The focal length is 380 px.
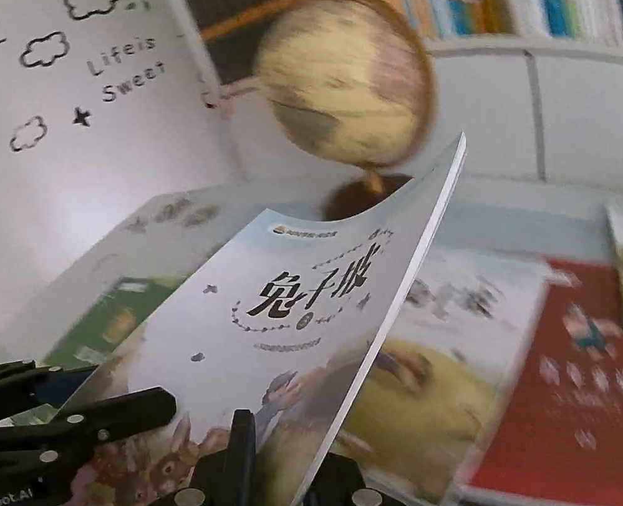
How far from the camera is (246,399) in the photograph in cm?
14.5

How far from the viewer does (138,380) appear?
0.553 ft

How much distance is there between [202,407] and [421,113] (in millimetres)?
330

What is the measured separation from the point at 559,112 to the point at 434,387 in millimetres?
390

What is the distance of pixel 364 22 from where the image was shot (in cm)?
31.5

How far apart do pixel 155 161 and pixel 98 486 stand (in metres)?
1.880

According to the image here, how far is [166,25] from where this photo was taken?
1756 millimetres

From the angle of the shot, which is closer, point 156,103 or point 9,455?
point 9,455

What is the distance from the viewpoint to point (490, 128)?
1.488 feet

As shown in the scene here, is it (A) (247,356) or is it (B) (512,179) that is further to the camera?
(B) (512,179)

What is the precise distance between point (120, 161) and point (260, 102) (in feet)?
4.341

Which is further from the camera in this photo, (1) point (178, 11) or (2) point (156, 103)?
(2) point (156, 103)

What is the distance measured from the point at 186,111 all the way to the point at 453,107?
1.796 meters

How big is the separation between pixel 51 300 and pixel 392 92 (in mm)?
649

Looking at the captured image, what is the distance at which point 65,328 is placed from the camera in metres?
0.475

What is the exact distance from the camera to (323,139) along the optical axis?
376 mm

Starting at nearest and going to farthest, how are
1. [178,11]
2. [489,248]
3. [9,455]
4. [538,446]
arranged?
1. [9,455]
2. [538,446]
3. [489,248]
4. [178,11]

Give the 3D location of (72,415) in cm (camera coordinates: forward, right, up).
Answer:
(12.0, -9.5, -6.1)

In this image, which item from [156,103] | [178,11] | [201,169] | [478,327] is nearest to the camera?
[478,327]

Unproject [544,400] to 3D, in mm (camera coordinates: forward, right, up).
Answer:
(200, 153, -85)

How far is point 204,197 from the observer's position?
0.727 meters

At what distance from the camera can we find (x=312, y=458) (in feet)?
0.286

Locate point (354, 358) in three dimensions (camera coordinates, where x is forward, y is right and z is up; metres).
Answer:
(0.111, 0.013, -0.031)
